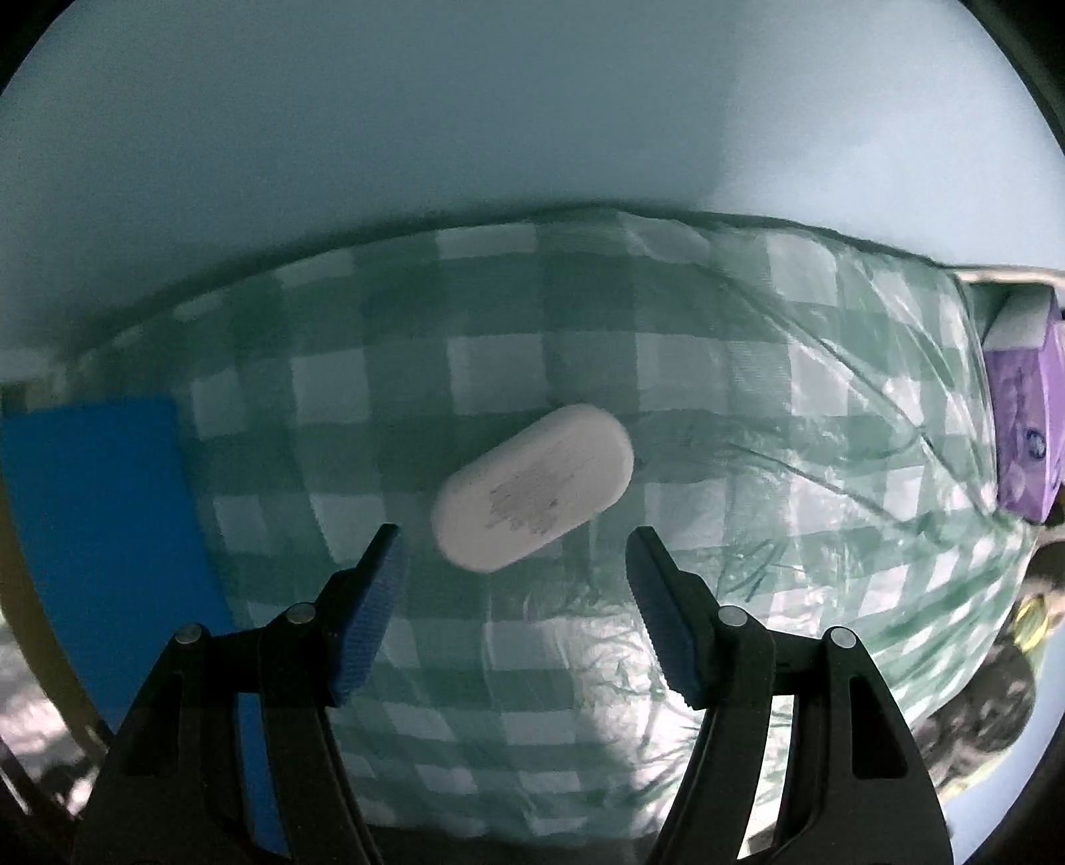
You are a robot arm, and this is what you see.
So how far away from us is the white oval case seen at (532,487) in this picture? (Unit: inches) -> That's 5 inches.
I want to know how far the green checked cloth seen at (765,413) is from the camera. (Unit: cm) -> Somewhere near 15 centimetres.
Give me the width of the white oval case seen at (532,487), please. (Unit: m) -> I'd say 0.04 metres.
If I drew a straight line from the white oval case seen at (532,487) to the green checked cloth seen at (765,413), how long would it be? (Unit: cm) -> That's roughly 10 centimetres.
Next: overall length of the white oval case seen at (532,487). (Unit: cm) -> close to 7 centimetres
